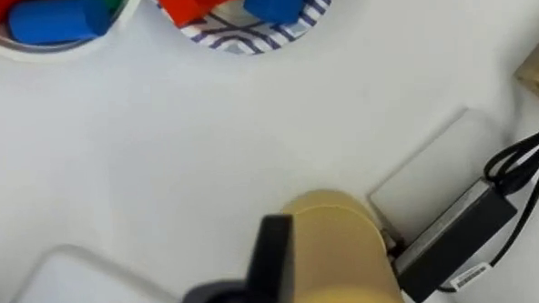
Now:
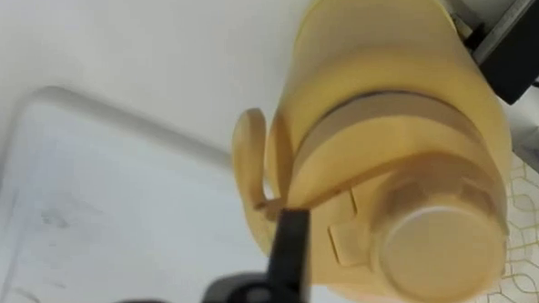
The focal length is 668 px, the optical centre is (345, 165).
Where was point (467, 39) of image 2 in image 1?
[391, 250]
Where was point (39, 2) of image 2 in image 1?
[79, 183]
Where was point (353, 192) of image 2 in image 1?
out of view
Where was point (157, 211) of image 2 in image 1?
out of view
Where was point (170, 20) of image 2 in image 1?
[176, 208]
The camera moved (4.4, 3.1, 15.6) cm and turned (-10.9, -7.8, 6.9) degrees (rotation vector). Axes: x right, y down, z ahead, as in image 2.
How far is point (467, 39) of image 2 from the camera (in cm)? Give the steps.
Same point in image 1: (391, 250)
Lens distortion: small
Corrected for the turn = (391, 250) rotated by (10.9, 7.8, -6.9) degrees = (486, 111)
Parallax in y = 111 - 39 = 72 px
Pixels from centre = 111 - 165 = -54 px
Depth = (focal length × move down - pixels from centre × move ahead) / parallax = (668 × 3.1 - (-54) × 15.6) / 72 = (2070.8 - (-842.4)) / 72 = 2913.2 / 72 = 40.5 cm
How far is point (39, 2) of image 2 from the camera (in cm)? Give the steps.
Same point in image 1: (79, 183)
Lens distortion: small
Corrected for the turn = (79, 183) rotated by (10.9, 7.8, -6.9) degrees = (174, 83)
Parallax in x = 174 - 39 = 135 px
Pixels from centre = 174 - 345 = -171 px
Depth = (focal length × move right - pixels from centre × move ahead) / parallax = (668 × 4.4 - (-171) × 15.6) / 135 = (2939.2 - (-2667.6)) / 135 = 5606.8 / 135 = 41.5 cm
